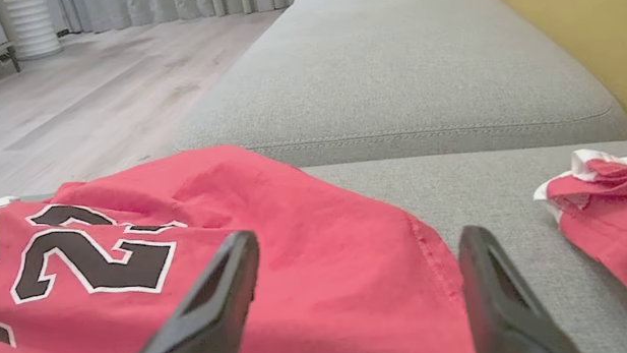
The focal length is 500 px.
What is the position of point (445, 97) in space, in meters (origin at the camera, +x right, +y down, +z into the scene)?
(0.150, -0.090, 0.562)

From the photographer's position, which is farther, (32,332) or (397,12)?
(397,12)

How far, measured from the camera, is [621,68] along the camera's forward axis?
59.5 centimetres

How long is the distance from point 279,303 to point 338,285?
26mm

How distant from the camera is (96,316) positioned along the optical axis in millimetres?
221

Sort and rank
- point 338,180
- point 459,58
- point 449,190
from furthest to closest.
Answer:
1. point 459,58
2. point 338,180
3. point 449,190

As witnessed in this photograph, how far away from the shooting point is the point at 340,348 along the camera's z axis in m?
0.182

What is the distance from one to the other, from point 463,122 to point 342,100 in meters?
0.144

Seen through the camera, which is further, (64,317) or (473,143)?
(473,143)

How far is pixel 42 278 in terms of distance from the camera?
0.245 metres

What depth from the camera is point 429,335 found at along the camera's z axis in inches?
7.20

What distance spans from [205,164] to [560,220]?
21.5 centimetres

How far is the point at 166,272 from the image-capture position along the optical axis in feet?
0.794

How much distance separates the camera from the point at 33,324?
22.9cm

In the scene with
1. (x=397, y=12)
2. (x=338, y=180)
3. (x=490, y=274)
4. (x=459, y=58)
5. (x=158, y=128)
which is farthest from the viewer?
(x=158, y=128)

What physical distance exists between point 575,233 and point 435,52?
47.2cm

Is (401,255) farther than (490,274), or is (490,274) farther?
(401,255)

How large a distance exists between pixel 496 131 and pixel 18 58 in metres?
3.252

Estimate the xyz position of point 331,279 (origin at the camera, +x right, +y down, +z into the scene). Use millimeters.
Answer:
(8, 45, 219)

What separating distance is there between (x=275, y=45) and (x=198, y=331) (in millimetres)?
827

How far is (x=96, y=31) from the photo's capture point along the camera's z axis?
3794 mm

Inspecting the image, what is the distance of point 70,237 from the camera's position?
260 millimetres

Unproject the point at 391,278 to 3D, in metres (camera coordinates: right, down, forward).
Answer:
(0.034, 0.044, 0.210)
